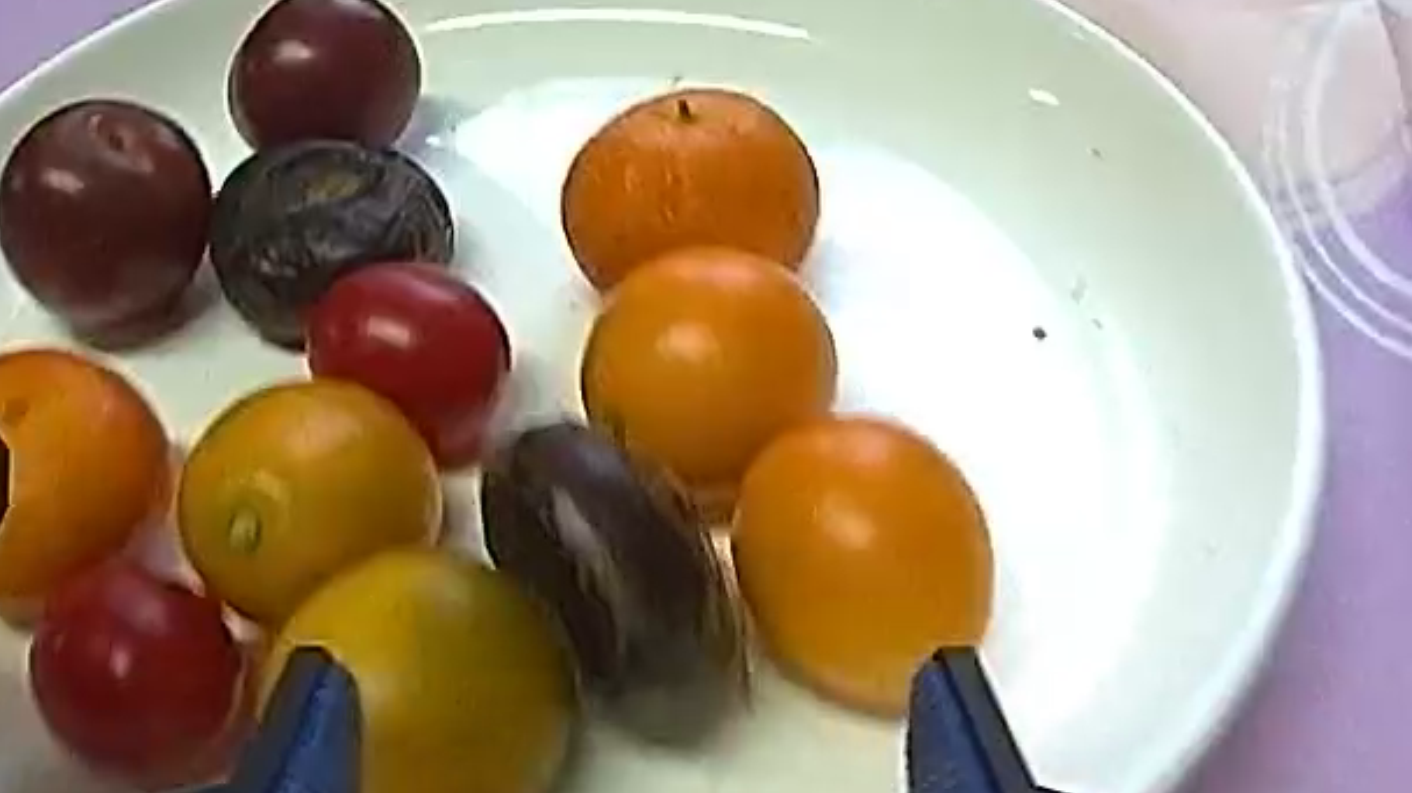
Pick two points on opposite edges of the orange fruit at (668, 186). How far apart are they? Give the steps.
True size ≈ 4.3 cm
Edges: (561, 200), (815, 168)
Size in the image = √((815 − 561)² + (200 − 168)²) = 256 px
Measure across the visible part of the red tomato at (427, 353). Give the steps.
True size ≈ 3.2 cm
Edges: (332, 286), (495, 402)
Size in the image = √((495 − 332)² + (402 − 286)²) = 200 px
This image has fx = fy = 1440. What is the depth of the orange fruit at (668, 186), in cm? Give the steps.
Depth = focal length × true size ÷ size in the image = 1440 × 4.3 ÷ 256 = 24.2 cm
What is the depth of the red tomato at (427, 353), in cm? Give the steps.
Depth = focal length × true size ÷ size in the image = 1440 × 3.2 ÷ 200 = 23.0 cm
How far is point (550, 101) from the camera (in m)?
0.302
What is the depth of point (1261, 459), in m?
0.191
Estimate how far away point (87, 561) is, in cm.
19.7
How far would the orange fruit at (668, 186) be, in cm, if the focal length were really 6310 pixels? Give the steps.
Depth = focal length × true size ÷ size in the image = 6310 × 4.3 ÷ 256 = 106.0 cm
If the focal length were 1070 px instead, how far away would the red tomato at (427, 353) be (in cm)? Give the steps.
Depth = focal length × true size ÷ size in the image = 1070 × 3.2 ÷ 200 = 17.1 cm
